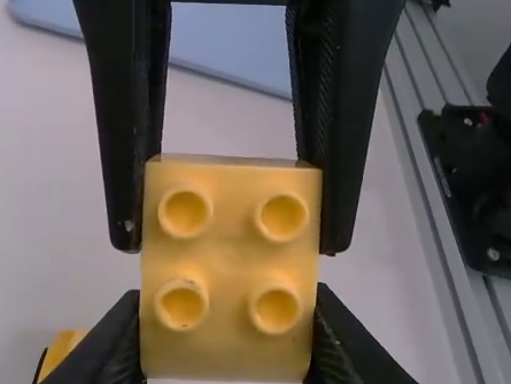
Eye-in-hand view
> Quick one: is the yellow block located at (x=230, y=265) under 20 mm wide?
no
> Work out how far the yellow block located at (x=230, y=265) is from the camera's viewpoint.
7.7 cm
